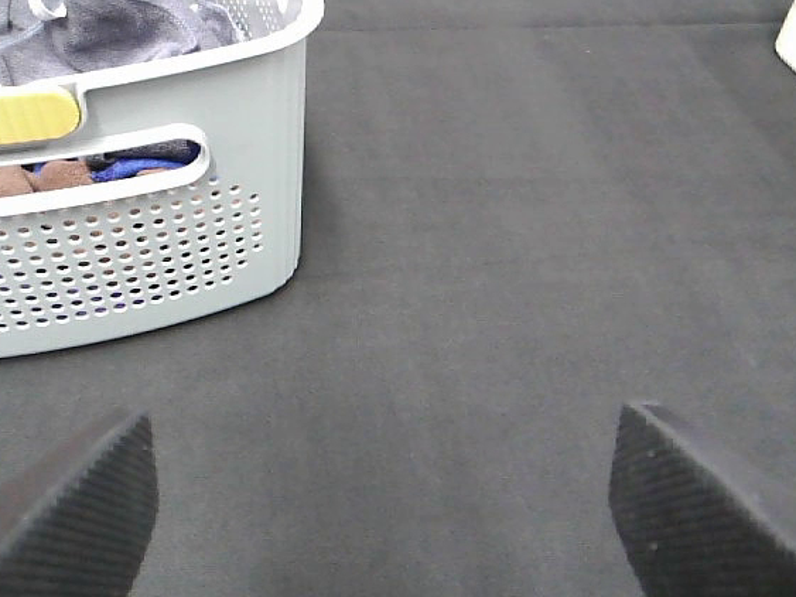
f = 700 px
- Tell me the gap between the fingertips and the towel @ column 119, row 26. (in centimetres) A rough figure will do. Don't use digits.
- forty-four centimetres
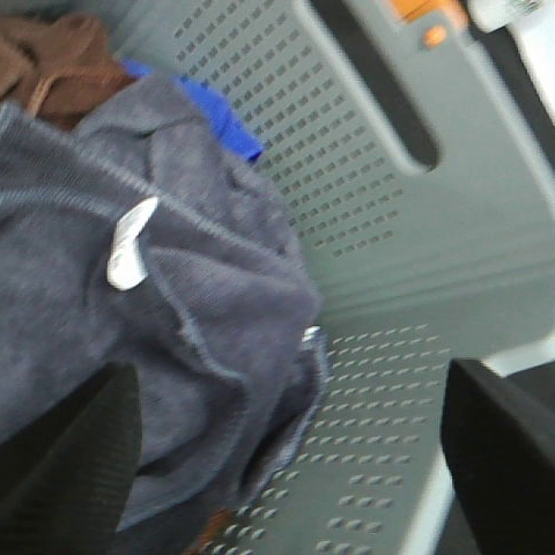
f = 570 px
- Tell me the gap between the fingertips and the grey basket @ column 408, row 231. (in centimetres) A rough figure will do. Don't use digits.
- twenty-two centimetres
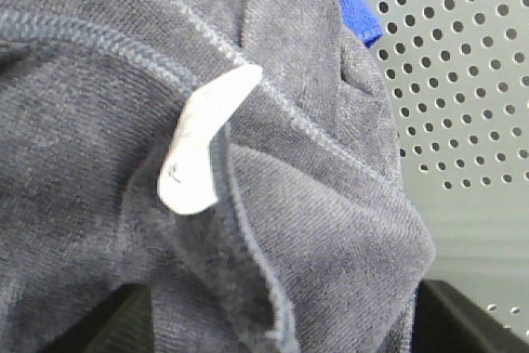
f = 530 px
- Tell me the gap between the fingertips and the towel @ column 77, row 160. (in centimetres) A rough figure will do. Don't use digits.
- seven centimetres
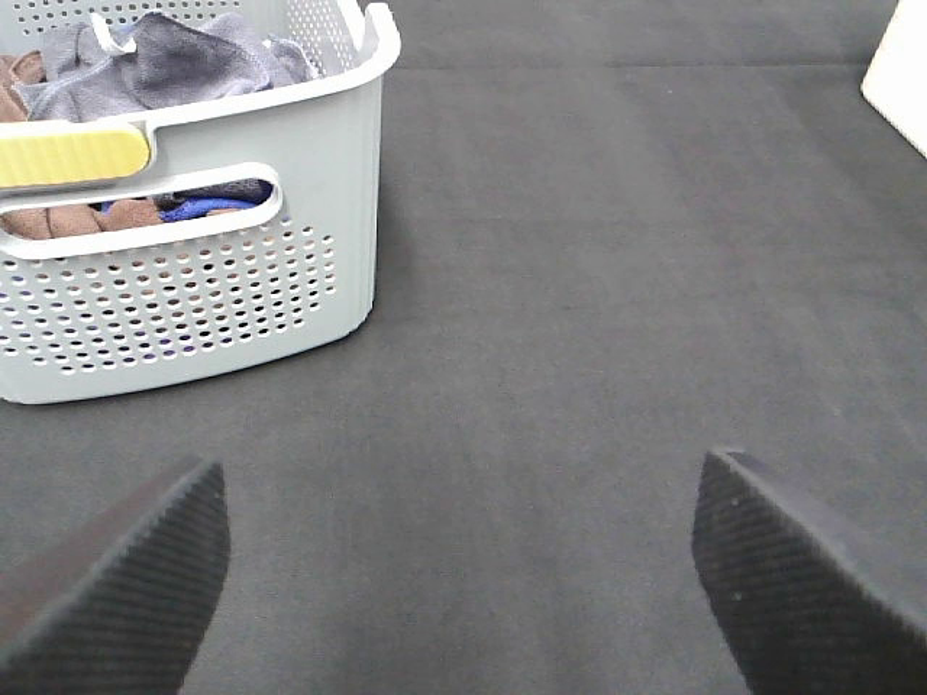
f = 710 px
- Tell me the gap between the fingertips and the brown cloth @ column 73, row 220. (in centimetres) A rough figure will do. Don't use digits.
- thirty-eight centimetres
